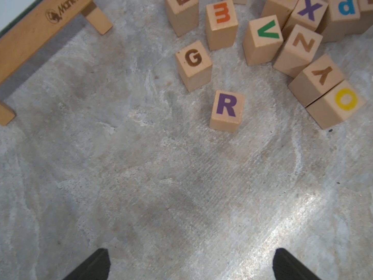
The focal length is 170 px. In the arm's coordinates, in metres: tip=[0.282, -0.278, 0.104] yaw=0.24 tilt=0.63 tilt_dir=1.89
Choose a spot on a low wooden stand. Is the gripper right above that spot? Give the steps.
Low wooden stand: at (2, 61)
Spot straight below the gripper: (197, 220)
Offset right in the image ≈ -0.176 m
Offset up in the image ≈ 0.141 m
Image right, in the arm's axes = (cos(yaw), sin(yaw)) = (cos(0.24), sin(0.24)) = (0.971, 0.238)
Image up, in the arm's axes = (-sin(yaw), cos(yaw)) = (-0.238, 0.971)
Move = offset right · image right + offset up · image up = -0.176 · (0.971, 0.238) + 0.141 · (-0.238, 0.971) = (-0.204, 0.095) m
Goal = tip + move = (0.282, -0.278) + (-0.204, 0.095) = (0.078, -0.183) m
Length of the move = √((-0.204)² + 0.095²) = 0.225 m
Lined up (within 0.02 m)? 0.225 ≥ 0.02, so no
